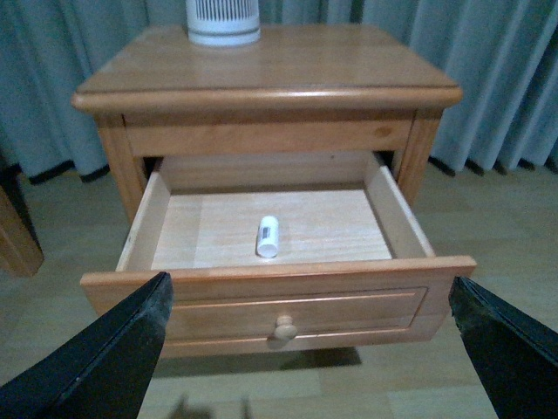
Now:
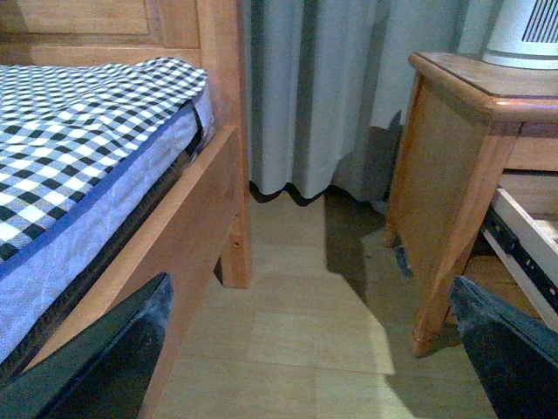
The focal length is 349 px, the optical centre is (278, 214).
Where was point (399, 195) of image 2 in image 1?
hidden
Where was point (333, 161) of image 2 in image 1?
hidden
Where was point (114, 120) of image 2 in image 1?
out of view
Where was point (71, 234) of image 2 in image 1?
out of view
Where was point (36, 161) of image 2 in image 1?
out of view
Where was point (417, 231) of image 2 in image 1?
hidden
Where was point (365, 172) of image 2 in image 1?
hidden
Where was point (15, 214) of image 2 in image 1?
out of view
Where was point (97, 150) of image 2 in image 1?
out of view
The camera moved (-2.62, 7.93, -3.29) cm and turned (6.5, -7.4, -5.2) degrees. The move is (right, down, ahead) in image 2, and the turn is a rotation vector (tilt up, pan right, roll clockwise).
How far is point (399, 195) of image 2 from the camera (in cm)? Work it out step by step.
Same point in image 1: hidden, so can't triangulate
Depth by eye ≈ 79.9 cm
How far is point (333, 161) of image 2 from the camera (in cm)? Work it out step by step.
Same point in image 1: hidden, so can't triangulate
Depth by eye ≈ 106.8 cm
